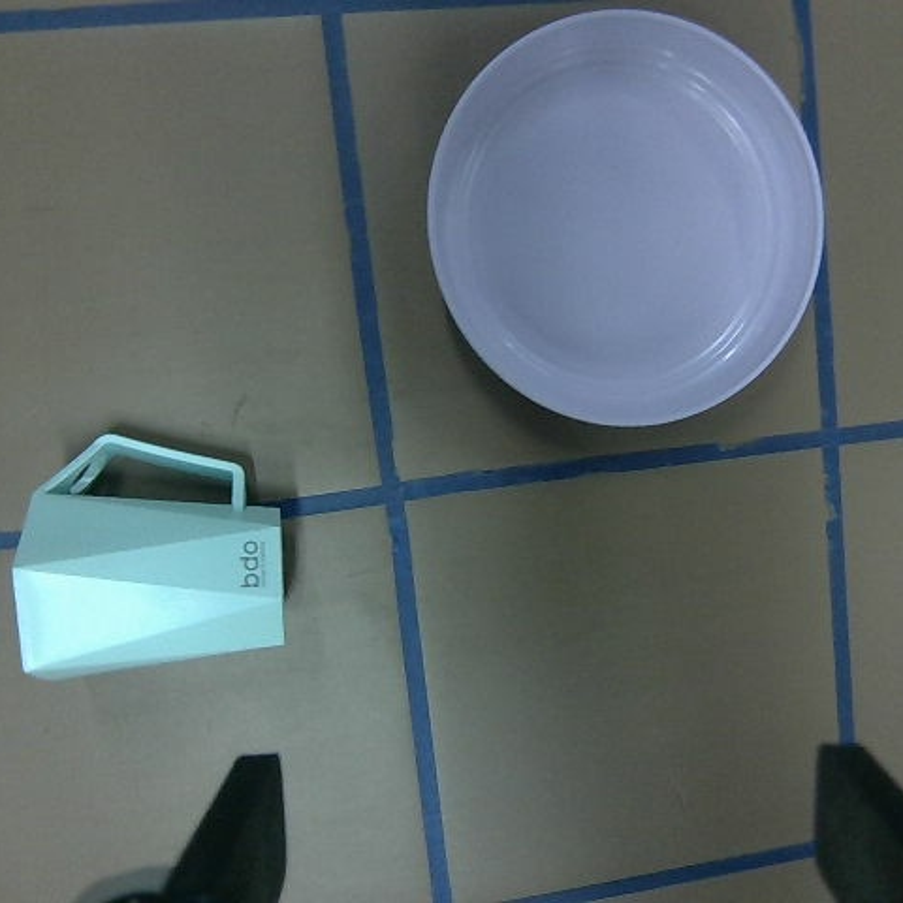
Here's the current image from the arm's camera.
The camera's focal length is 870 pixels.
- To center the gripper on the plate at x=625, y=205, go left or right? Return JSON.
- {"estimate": "right"}
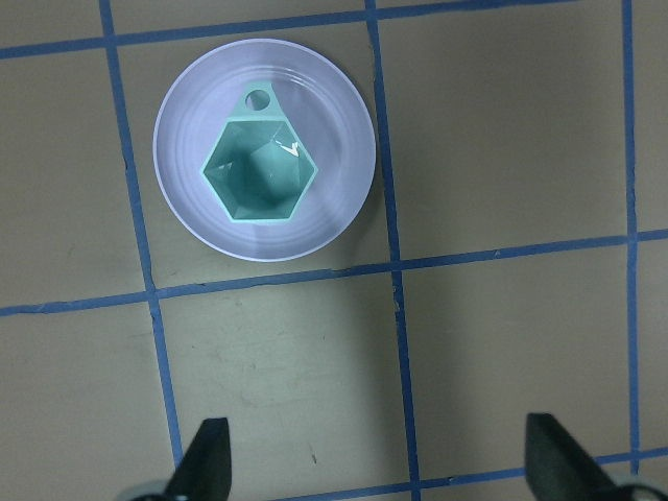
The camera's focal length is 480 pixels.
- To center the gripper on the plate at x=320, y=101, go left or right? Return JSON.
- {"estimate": "left"}
